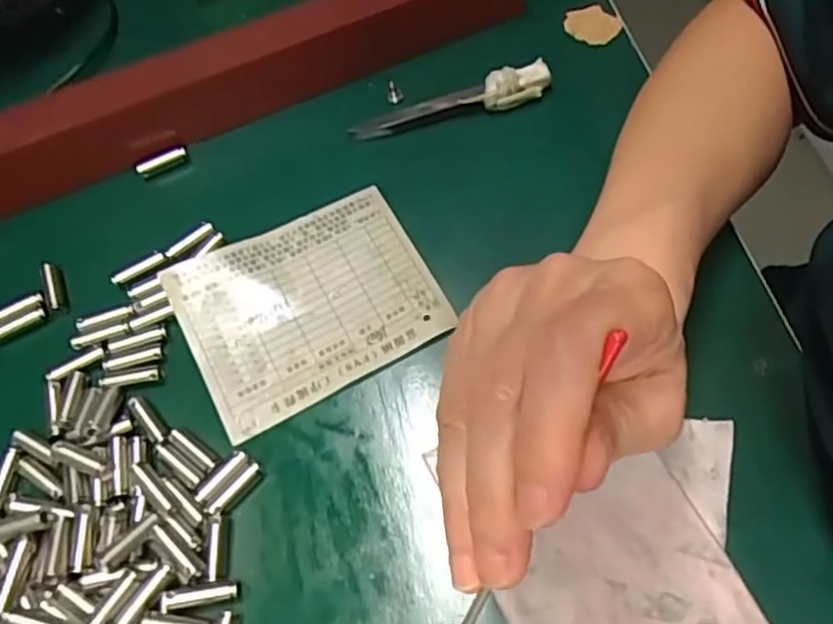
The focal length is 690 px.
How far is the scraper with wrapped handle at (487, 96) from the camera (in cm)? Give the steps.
Edges: (355, 138), (550, 72)
Physical span: about 10.7 cm
Span in the image = sqrt((550 - 355)^2 + (138 - 72)^2) = 206 px
Distance from the camera = focal length * physical span / span in the image = 690 * 10.7 / 206 = 35.8 cm
